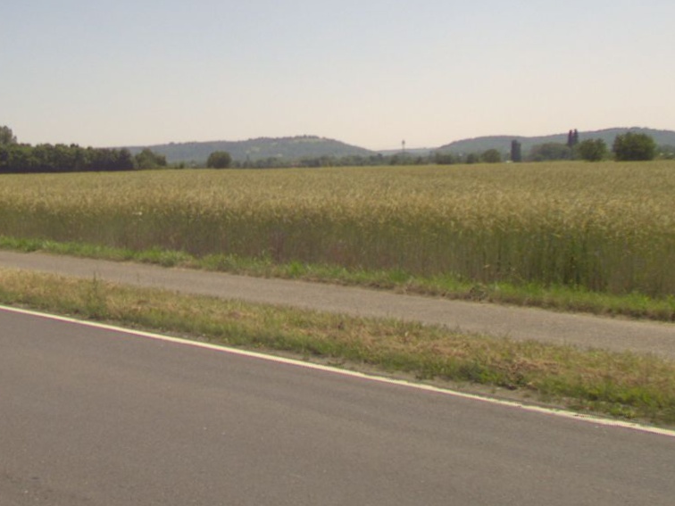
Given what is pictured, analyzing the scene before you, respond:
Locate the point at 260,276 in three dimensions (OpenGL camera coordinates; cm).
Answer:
(-130, -38, -1495)

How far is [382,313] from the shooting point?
1120cm

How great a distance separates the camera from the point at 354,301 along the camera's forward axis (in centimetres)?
1252

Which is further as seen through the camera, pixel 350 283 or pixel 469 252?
pixel 469 252

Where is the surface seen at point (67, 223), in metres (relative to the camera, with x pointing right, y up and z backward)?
(-6.73, 0.67, -21.55)

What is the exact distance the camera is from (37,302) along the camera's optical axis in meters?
11.0

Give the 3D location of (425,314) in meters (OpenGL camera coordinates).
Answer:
(1.02, -0.71, -11.31)

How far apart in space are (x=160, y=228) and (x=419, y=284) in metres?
7.66

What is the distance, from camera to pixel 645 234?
13.7 metres

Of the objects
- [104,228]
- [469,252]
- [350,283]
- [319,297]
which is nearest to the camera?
[319,297]

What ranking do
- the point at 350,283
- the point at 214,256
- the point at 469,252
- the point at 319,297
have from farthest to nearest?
the point at 214,256, the point at 469,252, the point at 350,283, the point at 319,297

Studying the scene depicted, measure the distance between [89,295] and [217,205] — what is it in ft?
25.6

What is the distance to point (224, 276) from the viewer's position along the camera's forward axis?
50.9ft

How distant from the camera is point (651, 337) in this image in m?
10.1

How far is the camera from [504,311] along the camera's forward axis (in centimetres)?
1183

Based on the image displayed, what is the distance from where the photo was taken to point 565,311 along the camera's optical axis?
11792 millimetres

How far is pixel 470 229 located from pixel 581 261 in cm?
183

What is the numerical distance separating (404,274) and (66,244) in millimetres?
10845

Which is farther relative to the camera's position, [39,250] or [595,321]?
[39,250]

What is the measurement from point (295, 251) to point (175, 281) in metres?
3.30

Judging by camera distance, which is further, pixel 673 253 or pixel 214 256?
pixel 214 256

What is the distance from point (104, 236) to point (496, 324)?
1265 cm

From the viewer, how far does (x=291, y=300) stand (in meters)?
12.3
